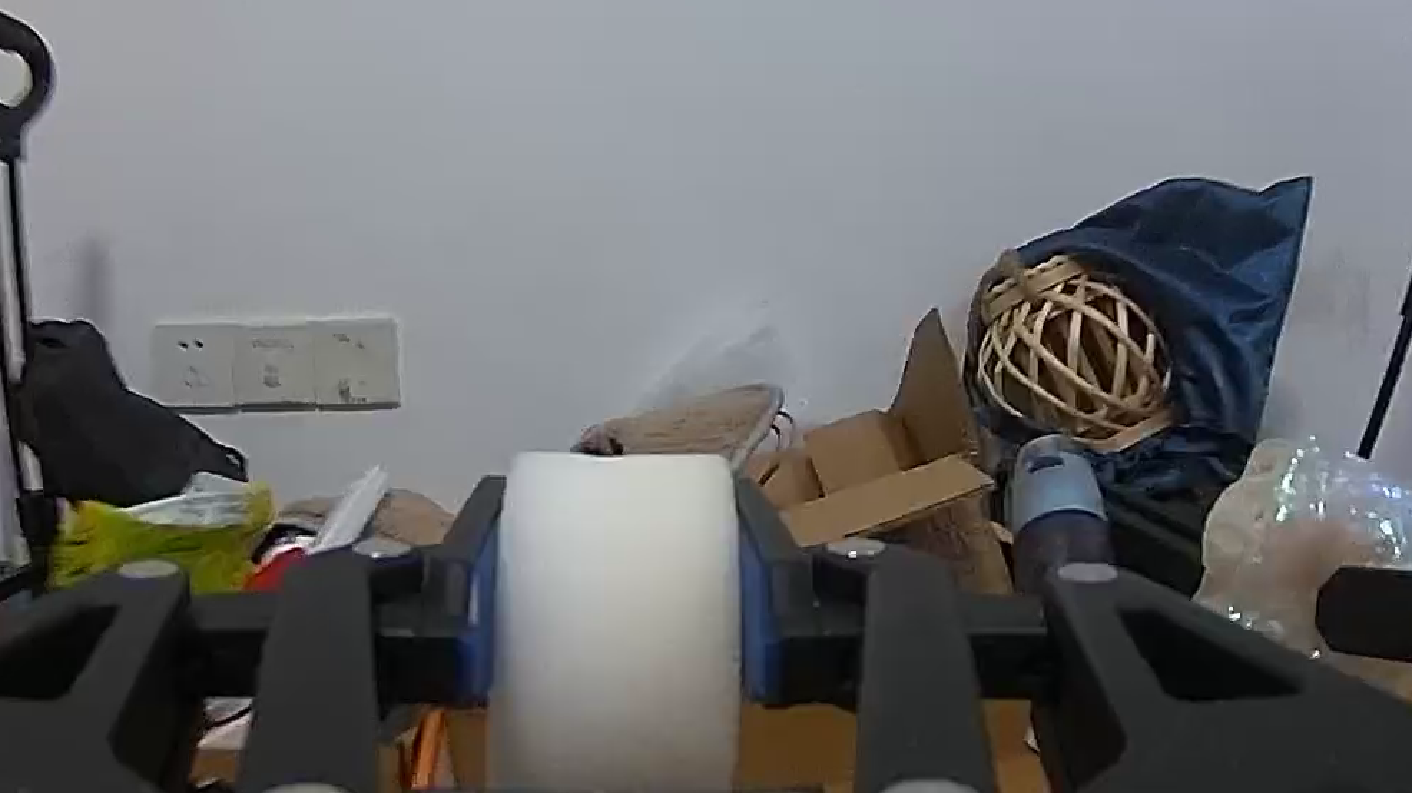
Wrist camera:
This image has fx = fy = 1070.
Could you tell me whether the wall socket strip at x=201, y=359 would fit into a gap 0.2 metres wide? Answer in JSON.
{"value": true}
